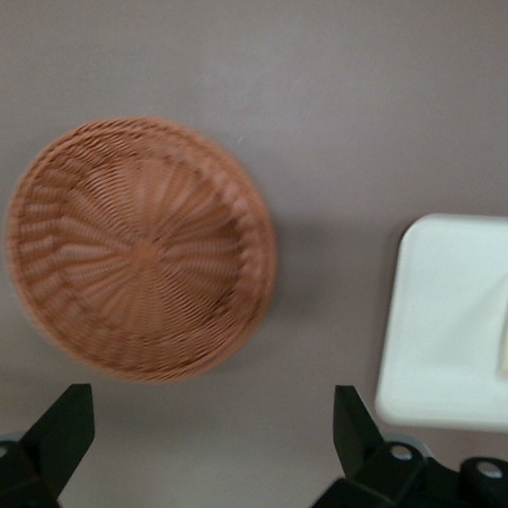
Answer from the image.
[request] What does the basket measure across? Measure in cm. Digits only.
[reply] 28.8
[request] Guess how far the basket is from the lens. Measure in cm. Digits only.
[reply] 48.1
